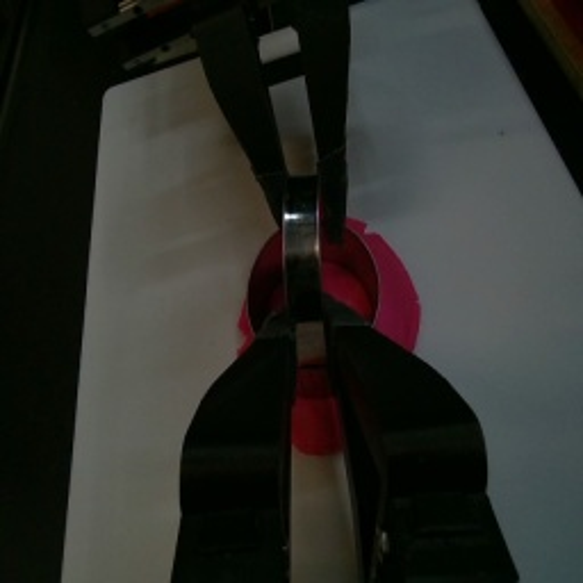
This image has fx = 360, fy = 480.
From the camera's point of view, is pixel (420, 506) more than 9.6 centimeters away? No.
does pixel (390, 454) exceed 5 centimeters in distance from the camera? Yes.
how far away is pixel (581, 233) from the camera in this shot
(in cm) 17.6 centimeters.
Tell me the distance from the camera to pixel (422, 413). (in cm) 7.6 centimeters.
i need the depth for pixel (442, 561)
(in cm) 6.3 centimeters.
